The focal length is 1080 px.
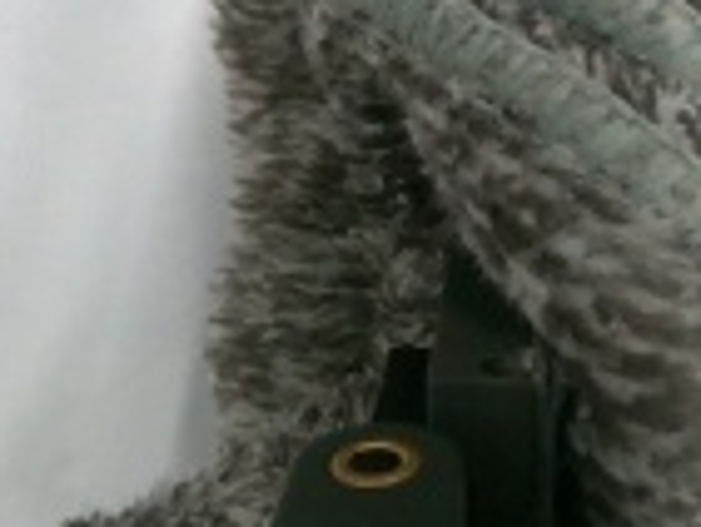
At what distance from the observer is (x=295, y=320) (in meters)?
0.13

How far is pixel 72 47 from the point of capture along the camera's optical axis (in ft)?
0.63

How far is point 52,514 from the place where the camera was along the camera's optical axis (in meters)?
0.18

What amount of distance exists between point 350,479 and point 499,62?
3.2cm

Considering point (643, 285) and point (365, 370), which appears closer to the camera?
point (643, 285)

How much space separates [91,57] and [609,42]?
12.8 cm

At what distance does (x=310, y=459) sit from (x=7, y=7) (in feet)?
0.47

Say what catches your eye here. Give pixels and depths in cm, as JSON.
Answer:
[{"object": "grey fuzzy cloth", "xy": [688, 17], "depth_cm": 8.0}]

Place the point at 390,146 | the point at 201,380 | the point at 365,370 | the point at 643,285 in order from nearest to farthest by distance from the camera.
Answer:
the point at 643,285
the point at 390,146
the point at 365,370
the point at 201,380

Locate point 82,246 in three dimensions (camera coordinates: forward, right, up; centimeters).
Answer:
(18.5, -4.2, 0.3)

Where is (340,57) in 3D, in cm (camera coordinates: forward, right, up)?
(9.4, -0.1, 1.8)

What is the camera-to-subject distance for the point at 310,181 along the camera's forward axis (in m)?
0.12

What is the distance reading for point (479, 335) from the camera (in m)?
0.08

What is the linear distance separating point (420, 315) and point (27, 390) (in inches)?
3.52

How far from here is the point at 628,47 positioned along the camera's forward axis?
0.266 ft

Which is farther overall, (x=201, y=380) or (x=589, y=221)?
(x=201, y=380)

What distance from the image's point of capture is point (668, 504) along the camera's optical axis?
0.08m

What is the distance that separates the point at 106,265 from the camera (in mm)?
183
